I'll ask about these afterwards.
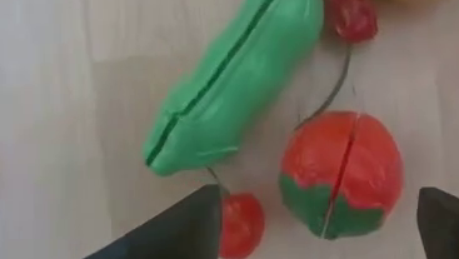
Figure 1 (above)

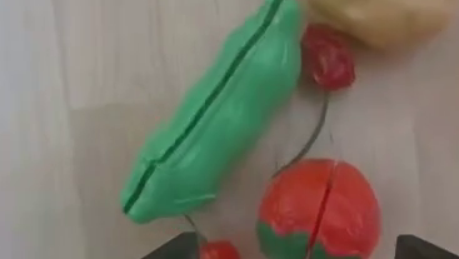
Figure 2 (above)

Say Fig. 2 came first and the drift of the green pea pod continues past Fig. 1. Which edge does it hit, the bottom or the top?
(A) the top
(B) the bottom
A
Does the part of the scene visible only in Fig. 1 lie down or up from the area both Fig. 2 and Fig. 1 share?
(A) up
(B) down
B
